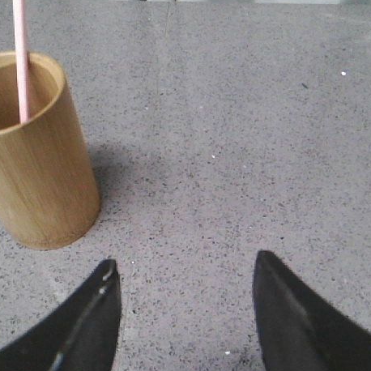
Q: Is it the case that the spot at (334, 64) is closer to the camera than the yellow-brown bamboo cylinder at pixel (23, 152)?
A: No
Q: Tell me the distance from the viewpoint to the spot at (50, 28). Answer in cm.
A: 52.9
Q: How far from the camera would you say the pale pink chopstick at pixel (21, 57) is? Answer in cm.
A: 26.4
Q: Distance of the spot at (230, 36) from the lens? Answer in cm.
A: 51.8
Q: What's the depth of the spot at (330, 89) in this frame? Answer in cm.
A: 45.0
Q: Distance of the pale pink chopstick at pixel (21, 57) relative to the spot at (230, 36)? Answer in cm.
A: 32.3
